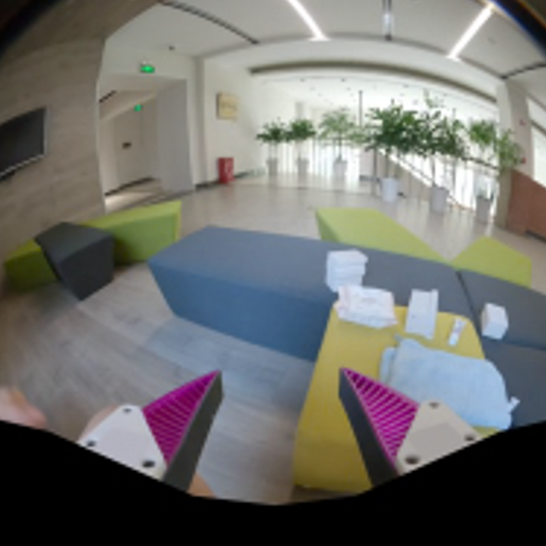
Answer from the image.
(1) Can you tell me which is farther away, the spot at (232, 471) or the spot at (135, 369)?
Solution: spot at (135, 369)
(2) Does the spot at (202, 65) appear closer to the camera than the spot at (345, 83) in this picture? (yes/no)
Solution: yes
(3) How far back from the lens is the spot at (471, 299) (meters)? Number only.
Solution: 0.73
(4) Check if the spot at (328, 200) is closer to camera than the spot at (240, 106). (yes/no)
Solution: yes
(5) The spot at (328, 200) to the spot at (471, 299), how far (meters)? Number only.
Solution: 3.28
